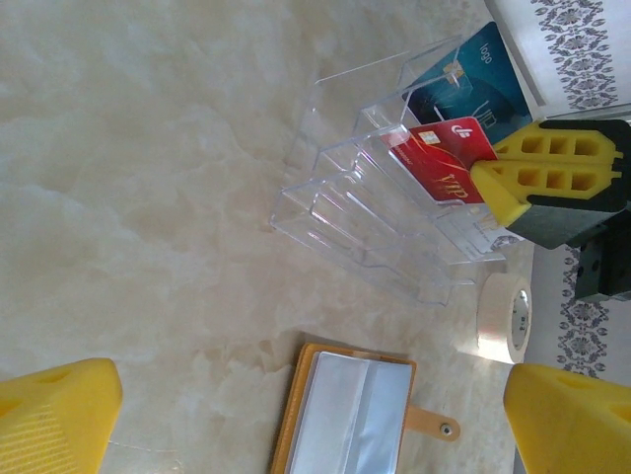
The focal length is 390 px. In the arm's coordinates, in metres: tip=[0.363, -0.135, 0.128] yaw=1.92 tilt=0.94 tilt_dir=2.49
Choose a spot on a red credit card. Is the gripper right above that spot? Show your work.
Red credit card: at (441, 161)
Going straight down, the gripper lands at: (115, 318)
Offset right in the picture ≈ 0.145 m
Offset up in the picture ≈ 0.079 m
Picture right, in the arm's axes = (cos(yaw), sin(yaw)) = (cos(1.92), sin(1.92)) = (-0.342, 0.940)
Picture up, in the arm's axes = (-sin(yaw), cos(yaw)) = (-0.940, -0.342)
Move = offset right · picture right + offset up · picture up = 0.145 · (-0.342, 0.940) + 0.079 · (-0.940, -0.342) = (-0.124, 0.109) m
Goal = tip + move = (0.363, -0.135) + (-0.124, 0.109) = (0.239, -0.026) m
Length of the move = √((-0.124)² + 0.109²) = 0.165 m
Lined up (within 0.02 m)? 0.165 ≥ 0.02, so no
